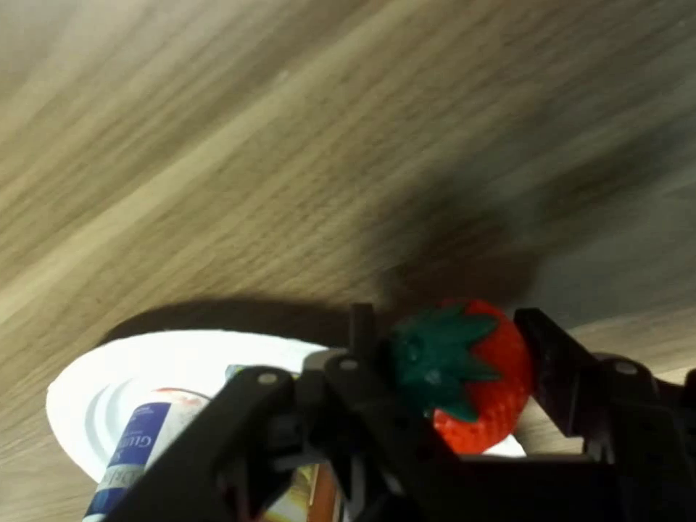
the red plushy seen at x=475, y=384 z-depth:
137mm
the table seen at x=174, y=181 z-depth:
159mm
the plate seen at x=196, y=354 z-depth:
181mm
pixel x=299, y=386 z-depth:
123mm
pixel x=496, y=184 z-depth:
144mm
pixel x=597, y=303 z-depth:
170mm
